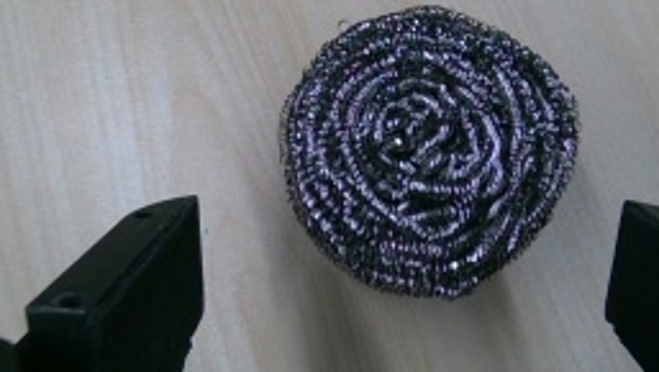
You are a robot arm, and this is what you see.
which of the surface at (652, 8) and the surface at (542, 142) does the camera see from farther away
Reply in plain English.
The surface at (652, 8), it's more distant.
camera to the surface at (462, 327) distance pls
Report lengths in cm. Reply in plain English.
13.4 centimetres or so.
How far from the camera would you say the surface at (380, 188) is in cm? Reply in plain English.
Roughly 10.2 centimetres from the viewpoint.
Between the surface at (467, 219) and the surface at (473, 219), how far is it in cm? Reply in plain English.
I get 0.1 centimetres.
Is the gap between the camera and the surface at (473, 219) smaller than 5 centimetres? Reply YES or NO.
NO
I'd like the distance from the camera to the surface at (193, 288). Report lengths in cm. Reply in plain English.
It's about 9.1 centimetres away.
